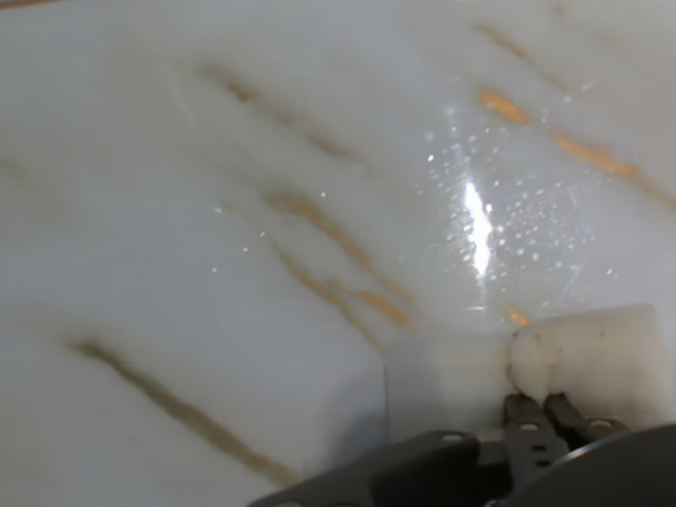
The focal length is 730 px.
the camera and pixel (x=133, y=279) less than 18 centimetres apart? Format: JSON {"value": false}
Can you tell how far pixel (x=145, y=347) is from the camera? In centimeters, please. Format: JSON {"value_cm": 24.6}
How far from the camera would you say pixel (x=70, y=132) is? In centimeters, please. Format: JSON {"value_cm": 25.7}
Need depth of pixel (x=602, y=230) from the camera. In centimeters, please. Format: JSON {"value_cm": 22.9}
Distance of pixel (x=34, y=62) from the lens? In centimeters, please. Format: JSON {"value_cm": 26.1}
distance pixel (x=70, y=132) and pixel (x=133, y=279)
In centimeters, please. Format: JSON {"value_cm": 5.5}
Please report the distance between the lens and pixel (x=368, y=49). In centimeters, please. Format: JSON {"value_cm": 24.6}
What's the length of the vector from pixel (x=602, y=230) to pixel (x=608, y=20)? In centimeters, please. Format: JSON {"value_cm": 7.1}
